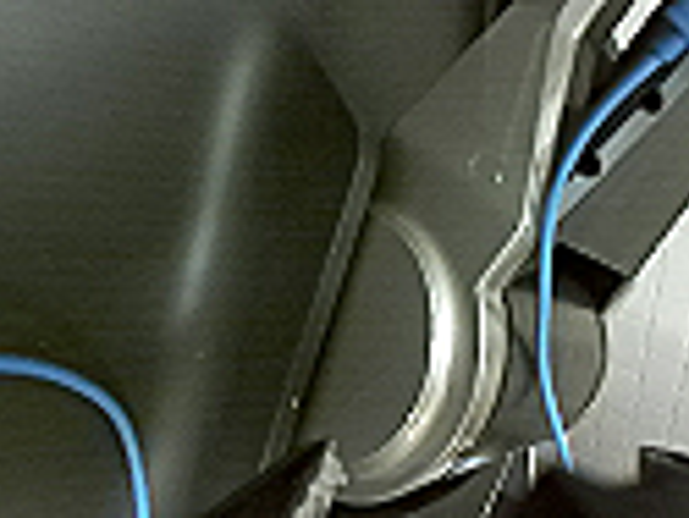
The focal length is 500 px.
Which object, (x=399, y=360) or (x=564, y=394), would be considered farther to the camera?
(x=564, y=394)

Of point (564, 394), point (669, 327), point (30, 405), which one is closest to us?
point (30, 405)

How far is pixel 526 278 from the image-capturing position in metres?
0.184

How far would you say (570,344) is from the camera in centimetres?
23.1

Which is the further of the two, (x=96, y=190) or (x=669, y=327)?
(x=669, y=327)

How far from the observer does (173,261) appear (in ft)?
0.606

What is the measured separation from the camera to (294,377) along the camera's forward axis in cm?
18.6

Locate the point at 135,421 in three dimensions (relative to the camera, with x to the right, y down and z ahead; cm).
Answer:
(-7.4, 5.8, 18.1)

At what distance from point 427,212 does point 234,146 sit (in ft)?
0.254

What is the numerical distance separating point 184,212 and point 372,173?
0.228 ft

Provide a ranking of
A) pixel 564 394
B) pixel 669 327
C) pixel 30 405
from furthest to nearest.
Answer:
pixel 669 327 > pixel 564 394 > pixel 30 405

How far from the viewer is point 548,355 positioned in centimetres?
20.1

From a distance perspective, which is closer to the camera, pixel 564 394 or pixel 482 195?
pixel 482 195

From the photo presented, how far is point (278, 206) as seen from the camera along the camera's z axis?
0.630 ft

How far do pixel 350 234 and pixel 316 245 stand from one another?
0.013 m

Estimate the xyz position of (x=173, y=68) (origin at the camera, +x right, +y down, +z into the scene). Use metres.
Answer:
(-0.058, -0.065, 0.175)

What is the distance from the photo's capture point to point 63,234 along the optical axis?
15.9 centimetres

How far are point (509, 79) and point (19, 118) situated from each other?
158 mm

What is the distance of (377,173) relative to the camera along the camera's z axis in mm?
196

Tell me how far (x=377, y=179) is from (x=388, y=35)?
132 mm

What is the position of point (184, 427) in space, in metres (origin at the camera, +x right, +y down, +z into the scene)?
(-0.060, 0.064, 0.191)

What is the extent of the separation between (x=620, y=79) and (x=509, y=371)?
104 millimetres

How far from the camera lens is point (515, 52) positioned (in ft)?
0.602
